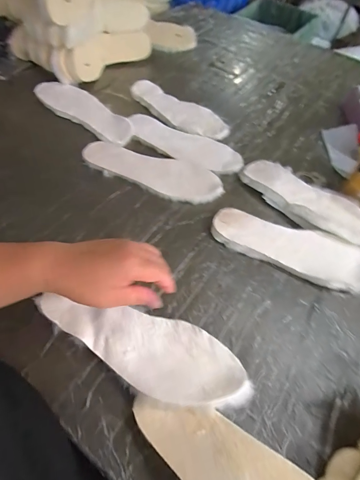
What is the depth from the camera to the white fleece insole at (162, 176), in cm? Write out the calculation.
Edges: (83, 159), (224, 192)
True span parallel to the image plane ≈ 28.6 cm
Span in pixels = √((224 - 83)² + (192 - 159)²) = 145 px
Focal length ≈ 270 px
Depth = focal length × true span / span in pixels = 270 × 28.6 / 145 = 53.3 cm
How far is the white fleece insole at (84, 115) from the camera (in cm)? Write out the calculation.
Edges: (37, 84), (131, 138)
True span parallel to the image plane ≈ 24.5 cm
Span in pixels = √((131 - 37)² + (138 - 84)²) = 108 px
Depth = focal length × true span / span in pixels = 270 × 24.5 / 108 = 61.2 cm
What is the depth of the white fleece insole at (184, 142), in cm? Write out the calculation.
Edges: (129, 122), (243, 164)
True span parallel to the image plane ≈ 26.2 cm
Span in pixels = √((243 - 129)² + (164 - 122)²) = 121 px
Depth = focal length × true span / span in pixels = 270 × 26.2 / 121 = 58.5 cm
